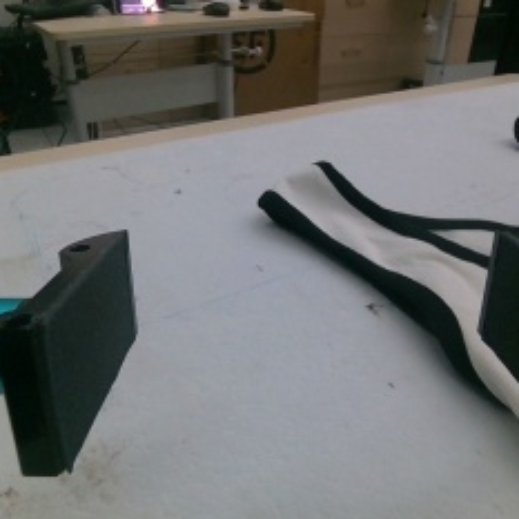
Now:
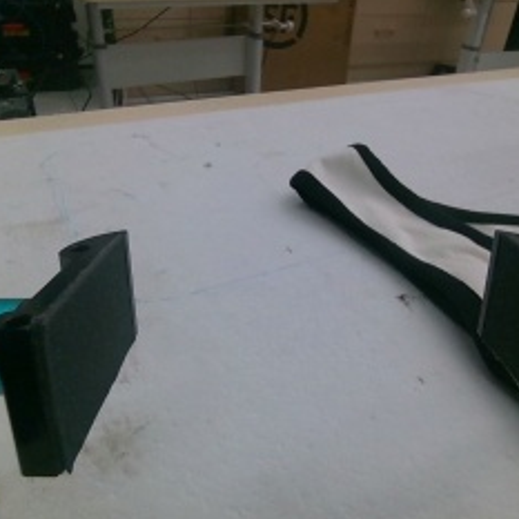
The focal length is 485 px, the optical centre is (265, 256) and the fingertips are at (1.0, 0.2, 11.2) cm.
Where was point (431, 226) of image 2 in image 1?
[395, 235]
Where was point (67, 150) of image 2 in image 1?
[39, 186]
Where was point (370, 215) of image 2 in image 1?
[337, 229]
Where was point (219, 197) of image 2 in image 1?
[189, 222]
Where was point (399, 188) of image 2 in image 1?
[364, 201]
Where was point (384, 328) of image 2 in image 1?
[354, 338]
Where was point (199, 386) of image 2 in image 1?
[174, 407]
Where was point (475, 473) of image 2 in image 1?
[447, 472]
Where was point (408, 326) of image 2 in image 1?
[378, 334]
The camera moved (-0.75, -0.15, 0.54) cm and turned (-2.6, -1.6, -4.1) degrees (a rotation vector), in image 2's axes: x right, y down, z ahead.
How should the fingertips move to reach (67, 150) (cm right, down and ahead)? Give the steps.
Match in image 1: (39, 186)
Lens distortion: small
Corrected for the turn = (39, 186) rotated by (2.6, 1.6, 4.1) degrees = (60, 149)
Parallax in x = 60 − 67 = -7 px, too small to triangulate
Depth by eye ≈ 31.2 cm
Right of the camera = (x − centre x) × depth ÷ focal length = (67 − 265) × 31.2 ÷ 485 = -12.7 cm
Down from the camera = (y − centre y) × depth ÷ focal length = (150 − 256) × 31.2 ÷ 485 = -6.8 cm
From the fingertips = (right, down, depth) − fingertips = (-12.7, -6.8, 31.2) − (1.0, 0.2, 11.2) = (-13.7, -7.0, 20.0) cm
Would the fingertips close on that exact spot? no
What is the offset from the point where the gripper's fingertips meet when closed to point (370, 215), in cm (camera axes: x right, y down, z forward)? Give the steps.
Match in image 1: (337, 229)
Lens distortion: small
Corrected for the turn = (337, 229) rotated by (2.6, 1.6, 4.1) degrees = (354, 212)
Parallax in x = 354 − 370 = -16 px
Pixels from centre = 354 − 265 = 89 px
Depth = (focal length × move right − pixels from centre × move ahead) ÷ parallax = (485 × (-0.75) − 89 × 0.54) ÷ (-16) = (-363.75 − 48.06) ÷ (-16) = -411.81 ÷ (-16) = 25.7 cm
Right of the camera = (x − centre x) × depth ÷ focal length = (370 − 265) × 25.7 ÷ 485 = 5.6 cm
Down from the camera = (y − centre y) × depth ÷ focal length = (215 − 256) × 25.7 ÷ 485 = -2.2 cm
From the fingertips = (right, down, depth) − fingertips = (5.6, -2.2, 25.7) − (1.0, 0.2, 11.2) = (4.6, -2.4, 14.5) cm
Would the fingertips close on that exact spot? no
